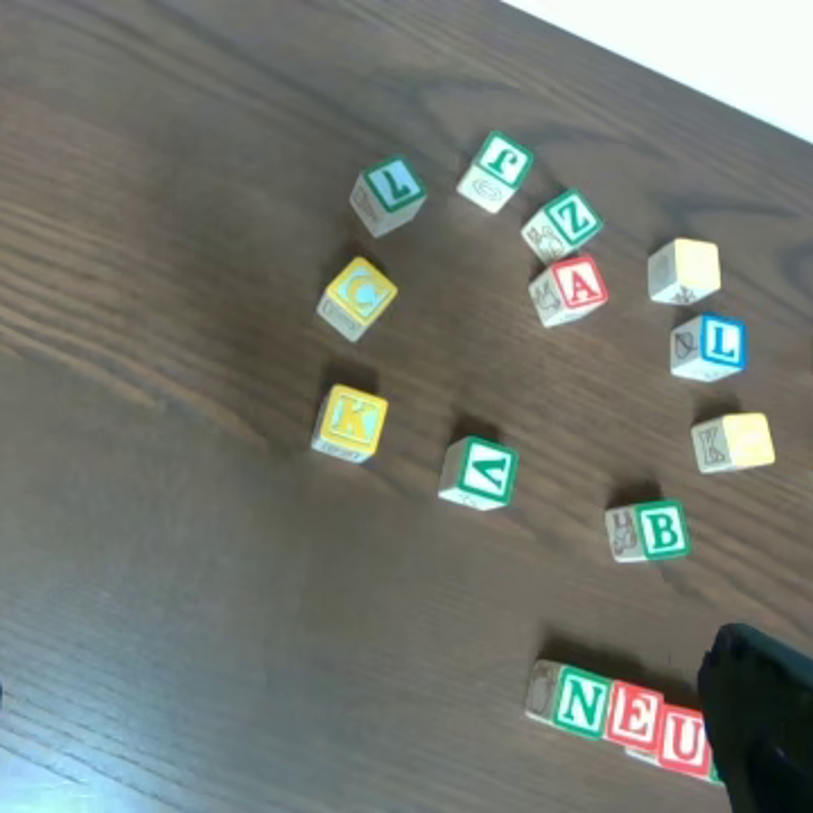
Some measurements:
| the yellow-faced cube near x=351, y=409 measured width | 3.4 centimeters |
| measured depth of the yellow-faced cube near x=351, y=409 | 37.9 centimeters |
